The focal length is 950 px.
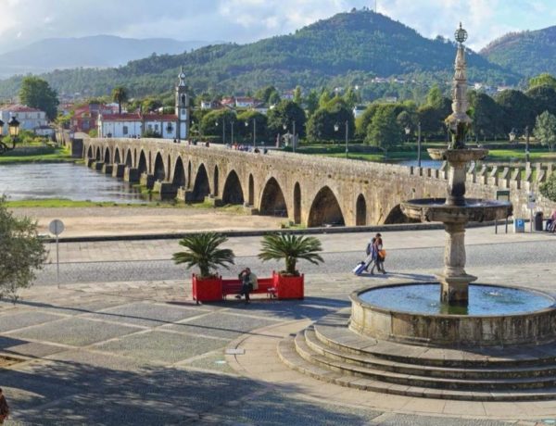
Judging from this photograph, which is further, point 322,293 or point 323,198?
point 323,198

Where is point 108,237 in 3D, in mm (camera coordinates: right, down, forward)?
(-6326, 919, 35656)

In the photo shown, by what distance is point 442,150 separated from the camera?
1977cm

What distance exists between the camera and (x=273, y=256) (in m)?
24.9

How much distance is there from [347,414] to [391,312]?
342cm

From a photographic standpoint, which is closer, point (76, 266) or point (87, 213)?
point (76, 266)

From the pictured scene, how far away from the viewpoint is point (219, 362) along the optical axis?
18.5 m

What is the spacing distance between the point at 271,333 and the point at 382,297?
8.47 feet

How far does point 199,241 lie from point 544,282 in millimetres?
9599

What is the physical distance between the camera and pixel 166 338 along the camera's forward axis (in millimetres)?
20703

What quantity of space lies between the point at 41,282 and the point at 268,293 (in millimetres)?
7060

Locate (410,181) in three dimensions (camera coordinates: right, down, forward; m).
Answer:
(6.76, -1.59, 48.81)

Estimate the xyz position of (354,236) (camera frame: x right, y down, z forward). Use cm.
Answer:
(293, 91, 3653)

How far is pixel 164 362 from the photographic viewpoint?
1862 cm

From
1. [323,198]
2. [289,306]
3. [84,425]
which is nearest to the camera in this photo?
[84,425]

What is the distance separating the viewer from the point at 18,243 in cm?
1884

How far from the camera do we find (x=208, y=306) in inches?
959

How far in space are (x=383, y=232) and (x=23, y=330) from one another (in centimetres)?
1844

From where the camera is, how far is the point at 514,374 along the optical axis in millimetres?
16734

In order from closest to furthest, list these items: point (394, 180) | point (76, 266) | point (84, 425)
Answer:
point (84, 425)
point (76, 266)
point (394, 180)

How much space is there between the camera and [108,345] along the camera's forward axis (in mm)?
20047

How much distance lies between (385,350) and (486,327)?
194cm
